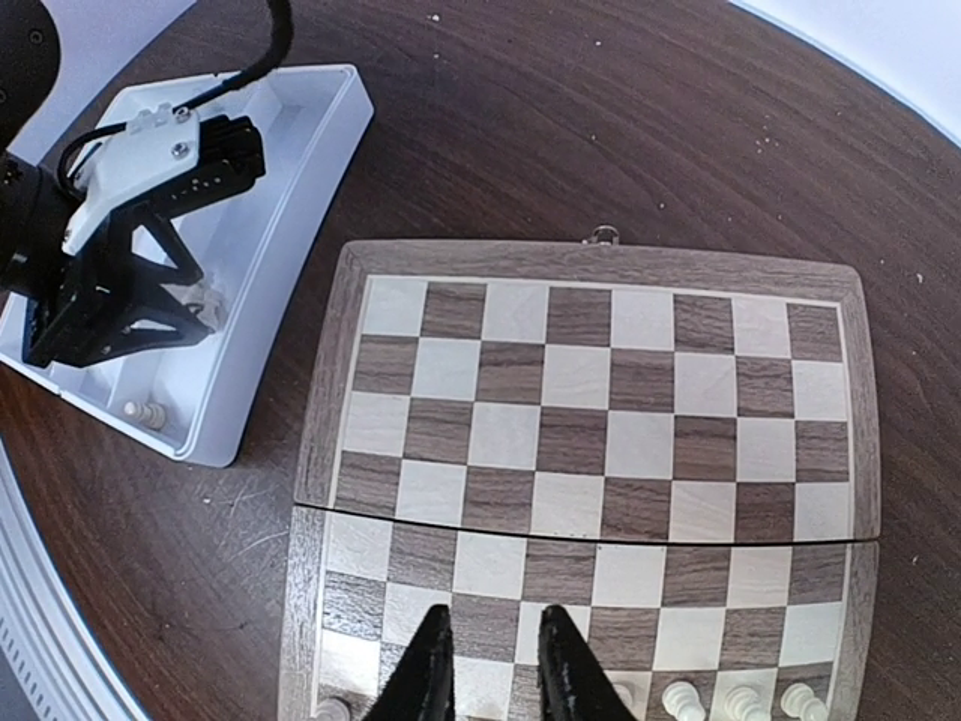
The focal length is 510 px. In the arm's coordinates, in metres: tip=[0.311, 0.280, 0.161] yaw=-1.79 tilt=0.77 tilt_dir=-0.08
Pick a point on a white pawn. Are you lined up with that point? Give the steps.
White pawn: at (799, 702)
Spot straight below the gripper: (534, 577)
Error right in the image ≈ 0.121 m
Error up in the image ≈ -0.072 m
Image right, in the arm's axes = (cos(yaw), sin(yaw)) = (cos(-1.79), sin(-1.79)) = (-0.217, -0.976)
Image up, in the arm's axes = (-sin(yaw), cos(yaw)) = (0.976, -0.217)
Move = error right × image right + error up × image up = 0.121 × (-0.217, -0.976) + (-0.072) × (0.976, -0.217) = (-0.097, -0.102) m
Goal = tip + move = (0.311, 0.280) + (-0.097, -0.102) = (0.214, 0.178) m
Distance to move = √((-0.097)² + (-0.102)²) = 0.141 m
Lined up (within 0.02 m)? 0.141 ≥ 0.02, so no
